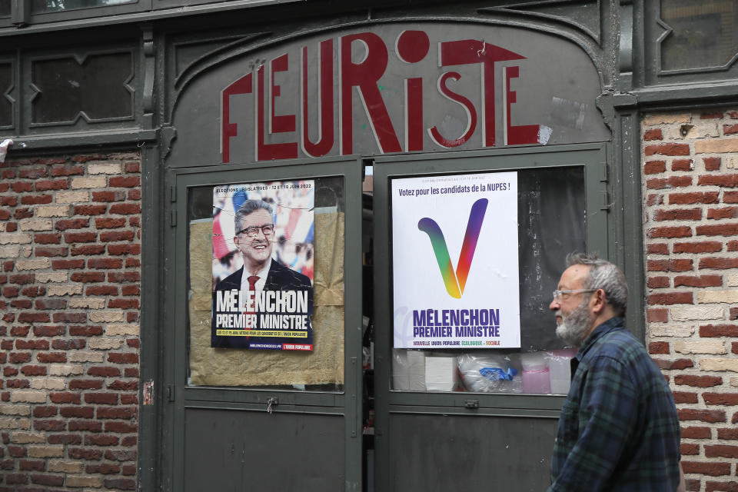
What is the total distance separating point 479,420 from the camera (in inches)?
208

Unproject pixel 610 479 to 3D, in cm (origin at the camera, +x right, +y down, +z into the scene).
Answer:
(85, 82, 284)

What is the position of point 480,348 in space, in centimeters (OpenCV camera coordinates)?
(73, 67, 531)

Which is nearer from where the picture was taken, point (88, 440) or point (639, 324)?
point (639, 324)

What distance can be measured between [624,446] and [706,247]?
2486 mm

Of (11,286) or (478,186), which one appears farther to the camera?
(11,286)

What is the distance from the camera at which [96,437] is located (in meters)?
6.15

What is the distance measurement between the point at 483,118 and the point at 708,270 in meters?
1.71

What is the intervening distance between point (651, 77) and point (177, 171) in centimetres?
337

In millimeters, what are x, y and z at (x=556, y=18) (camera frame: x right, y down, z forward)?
(1235, -1493, 5305)

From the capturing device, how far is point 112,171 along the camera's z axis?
20.4 feet

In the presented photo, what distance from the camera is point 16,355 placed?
6332 millimetres

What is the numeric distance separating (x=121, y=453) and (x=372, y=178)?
2.81 m

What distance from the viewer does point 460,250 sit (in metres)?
5.36

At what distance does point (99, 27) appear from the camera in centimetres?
620

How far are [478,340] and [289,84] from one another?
2.27 m

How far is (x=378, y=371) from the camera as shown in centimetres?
549

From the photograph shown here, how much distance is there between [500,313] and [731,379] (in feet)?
4.66

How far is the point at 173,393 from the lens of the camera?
19.5 ft

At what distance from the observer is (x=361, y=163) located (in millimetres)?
5426

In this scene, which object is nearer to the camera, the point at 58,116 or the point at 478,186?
the point at 478,186
